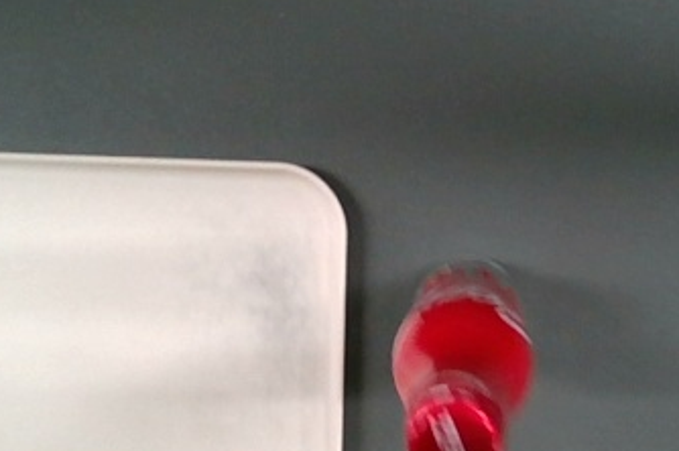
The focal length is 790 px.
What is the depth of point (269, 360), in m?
0.384
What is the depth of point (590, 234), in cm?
37.3
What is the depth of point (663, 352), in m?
0.377
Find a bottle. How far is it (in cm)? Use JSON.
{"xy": [464, 378], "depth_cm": 23.3}
